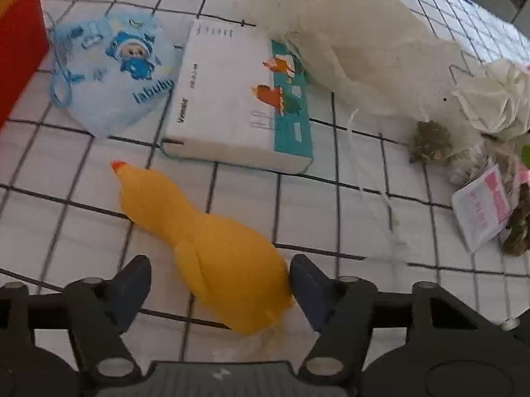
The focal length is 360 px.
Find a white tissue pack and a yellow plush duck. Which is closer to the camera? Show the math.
White tissue pack: at (238, 108), depth ~ 20.5 cm
Yellow plush duck: at (230, 267), depth ~ 13.9 cm
Depths: 13.9 < 20.5
Closer: yellow plush duck
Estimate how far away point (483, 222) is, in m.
0.204
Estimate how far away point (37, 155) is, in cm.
19.5
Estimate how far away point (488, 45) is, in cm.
38.6
